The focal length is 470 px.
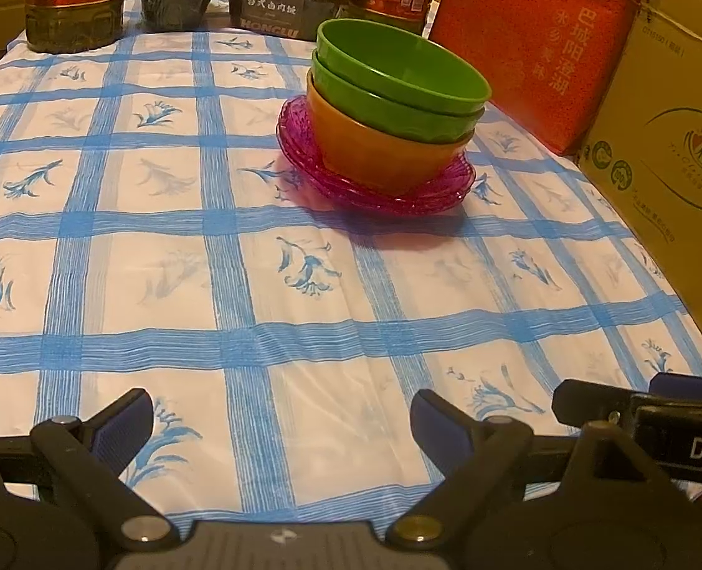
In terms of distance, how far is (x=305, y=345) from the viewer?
29.7 centimetres

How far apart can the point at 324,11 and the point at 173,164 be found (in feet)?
1.460

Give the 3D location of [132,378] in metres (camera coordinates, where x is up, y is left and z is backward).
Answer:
(-0.055, 0.127, -0.247)

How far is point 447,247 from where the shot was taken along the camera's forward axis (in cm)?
40.5

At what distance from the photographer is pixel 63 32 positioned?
0.496m

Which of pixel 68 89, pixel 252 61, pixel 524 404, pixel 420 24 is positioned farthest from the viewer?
pixel 420 24

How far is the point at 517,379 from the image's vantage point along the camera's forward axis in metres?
0.322

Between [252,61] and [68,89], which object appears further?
[252,61]

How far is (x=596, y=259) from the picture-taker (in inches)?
18.61

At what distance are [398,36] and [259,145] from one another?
17.7 cm

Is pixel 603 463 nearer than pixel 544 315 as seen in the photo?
Yes

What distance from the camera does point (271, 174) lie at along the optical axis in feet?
1.349

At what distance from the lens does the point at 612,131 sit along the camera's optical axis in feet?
1.868

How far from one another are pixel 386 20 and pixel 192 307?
64.6 centimetres

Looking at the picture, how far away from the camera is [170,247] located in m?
0.322

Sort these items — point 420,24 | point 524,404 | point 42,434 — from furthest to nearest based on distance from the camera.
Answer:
1. point 420,24
2. point 524,404
3. point 42,434

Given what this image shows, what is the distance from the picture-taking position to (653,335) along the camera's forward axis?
41.1cm

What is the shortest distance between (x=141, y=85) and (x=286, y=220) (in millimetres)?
291

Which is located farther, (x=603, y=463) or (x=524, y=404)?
(x=524, y=404)

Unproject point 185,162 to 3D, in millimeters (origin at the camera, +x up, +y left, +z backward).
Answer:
(113, 148, -394)

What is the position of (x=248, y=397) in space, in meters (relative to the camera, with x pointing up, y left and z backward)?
(-0.066, 0.059, -0.261)

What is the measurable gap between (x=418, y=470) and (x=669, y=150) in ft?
1.671

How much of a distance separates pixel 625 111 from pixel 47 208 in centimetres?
69.8
